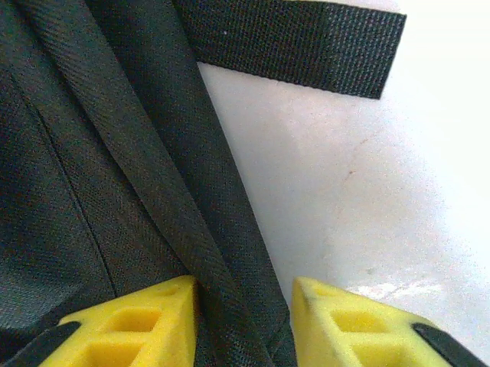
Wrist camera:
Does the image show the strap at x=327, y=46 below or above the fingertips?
above
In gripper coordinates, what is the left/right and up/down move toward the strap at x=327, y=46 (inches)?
1.1in to the right and 2.7in up
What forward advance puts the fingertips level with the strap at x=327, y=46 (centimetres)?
~4.4cm
